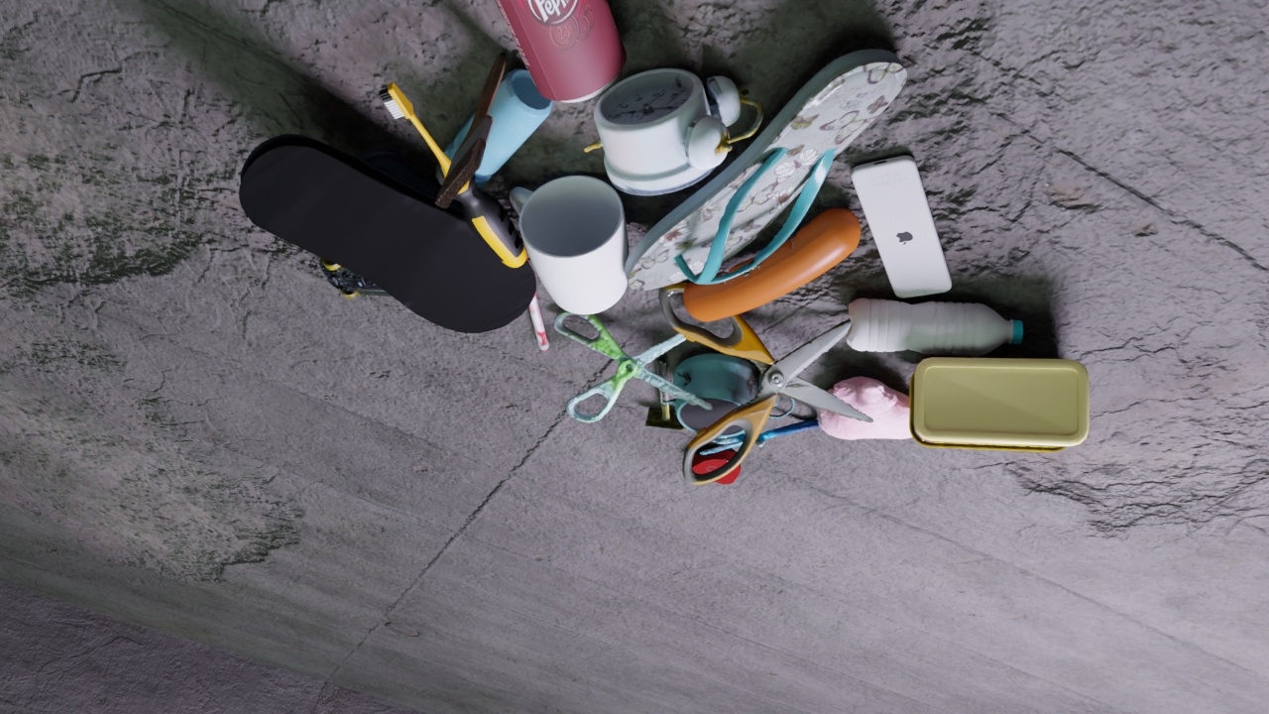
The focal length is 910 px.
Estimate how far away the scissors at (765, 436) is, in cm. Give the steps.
Edges: (700, 450), (819, 425)
Physical span across the line of sight ≈ 12.2 cm
Span in the image = √((819 − 700)² + (450 − 425)²) = 122 px
Depth = focal length × physical span / span in the image = 910 × 12.2 / 122 = 91.0 cm
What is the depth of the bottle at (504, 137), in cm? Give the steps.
Edges: (530, 76), (453, 161)
Physical span across the line of sight ≈ 8.6 cm
Span in the image = √((530 − 453)² + (161 − 76)²) = 115 px
Depth = focal length × physical span / span in the image = 910 × 8.6 / 115 = 68.1 cm
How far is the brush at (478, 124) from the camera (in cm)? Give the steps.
Edges: (507, 55), (440, 208)
Physical span across the line of sight ≈ 10.9 cm
Span in the image = √((507 − 440)² + (208 − 55)²) = 167 px
Depth = focal length × physical span / span in the image = 910 × 10.9 / 167 = 59.4 cm
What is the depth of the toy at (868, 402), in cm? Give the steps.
Edges: (817, 411), (910, 411)
Physical span across the line of sight ≈ 8.7 cm
Span in the image = 910 − 817 = 93 px
Depth = focal length × physical span / span in the image = 910 × 8.7 / 93 = 85.1 cm
